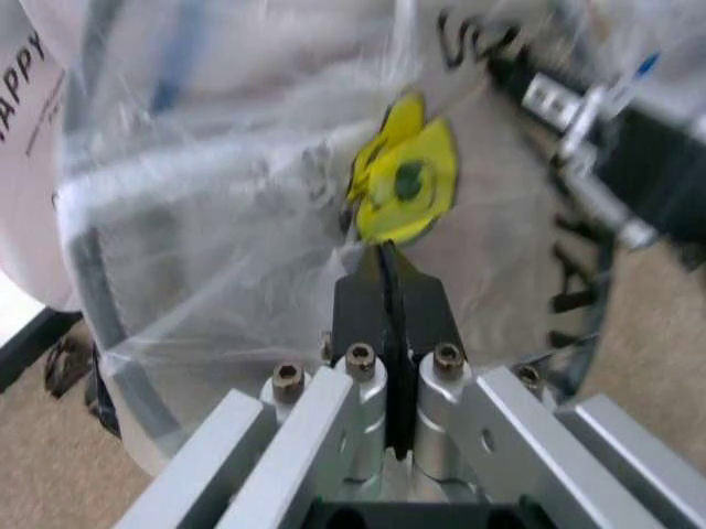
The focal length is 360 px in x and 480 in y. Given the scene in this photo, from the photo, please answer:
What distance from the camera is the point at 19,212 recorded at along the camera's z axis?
0.243 metres

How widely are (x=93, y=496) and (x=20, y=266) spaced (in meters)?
0.310

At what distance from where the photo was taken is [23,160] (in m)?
0.241

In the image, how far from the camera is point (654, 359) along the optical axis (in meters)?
0.519

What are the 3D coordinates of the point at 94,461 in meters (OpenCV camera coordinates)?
(-0.333, 0.191, 0.460)

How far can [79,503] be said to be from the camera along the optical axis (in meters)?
0.446

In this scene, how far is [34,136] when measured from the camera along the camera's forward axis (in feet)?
0.806

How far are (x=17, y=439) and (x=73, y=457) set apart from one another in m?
0.076

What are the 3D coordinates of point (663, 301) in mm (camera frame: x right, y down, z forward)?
(478, 41, 542)

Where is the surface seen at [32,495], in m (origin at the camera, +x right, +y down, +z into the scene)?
(-0.399, 0.216, 0.445)

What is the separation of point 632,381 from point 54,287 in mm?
687

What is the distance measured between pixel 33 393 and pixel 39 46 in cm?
40.2

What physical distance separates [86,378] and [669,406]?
0.807m

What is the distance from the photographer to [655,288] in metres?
0.547

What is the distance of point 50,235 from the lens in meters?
0.269

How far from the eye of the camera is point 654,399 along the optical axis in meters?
0.503

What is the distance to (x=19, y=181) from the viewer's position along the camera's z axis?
0.240 metres
